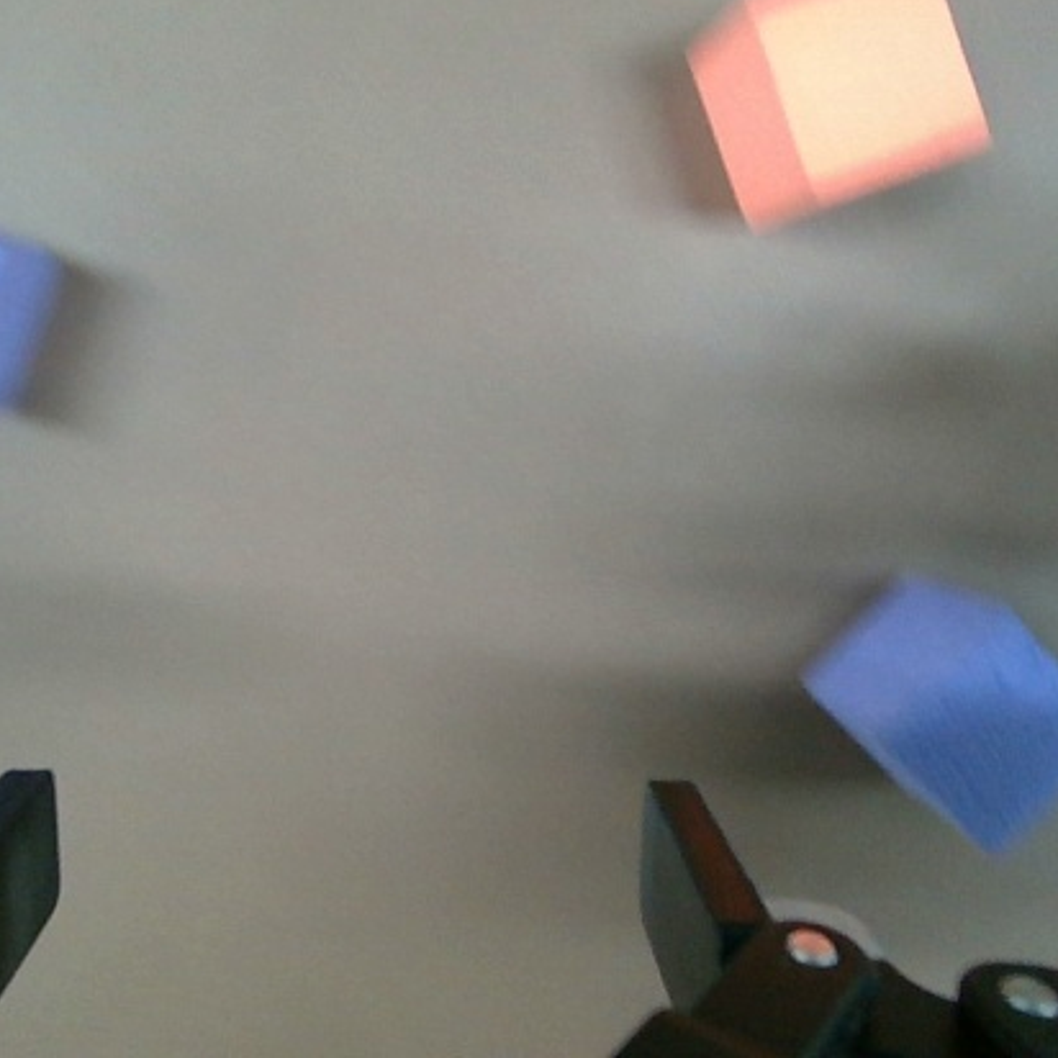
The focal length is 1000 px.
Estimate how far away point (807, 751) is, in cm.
38.5
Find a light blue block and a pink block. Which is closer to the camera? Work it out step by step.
Light blue block: pixel (938, 679), depth ≈ 33.2 cm
Pink block: pixel (835, 88), depth ≈ 29.5 cm
Compare the depths: 29.5 < 33.2
Closer to the camera: pink block
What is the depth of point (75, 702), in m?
0.377
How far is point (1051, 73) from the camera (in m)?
0.363
